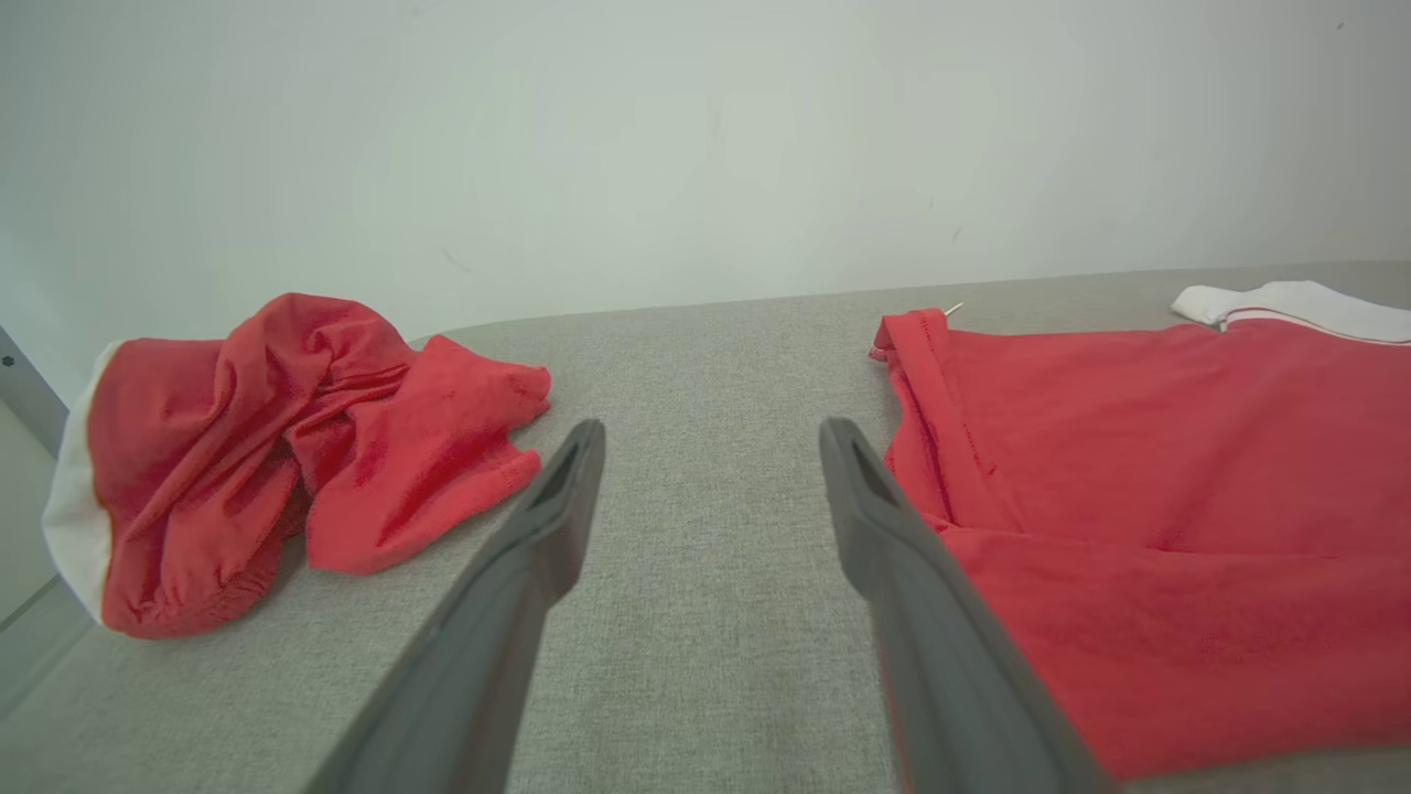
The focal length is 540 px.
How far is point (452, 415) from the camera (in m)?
0.266
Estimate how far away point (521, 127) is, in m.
0.547
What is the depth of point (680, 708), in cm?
18.2
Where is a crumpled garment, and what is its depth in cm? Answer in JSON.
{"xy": [276, 451], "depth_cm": 24.4}
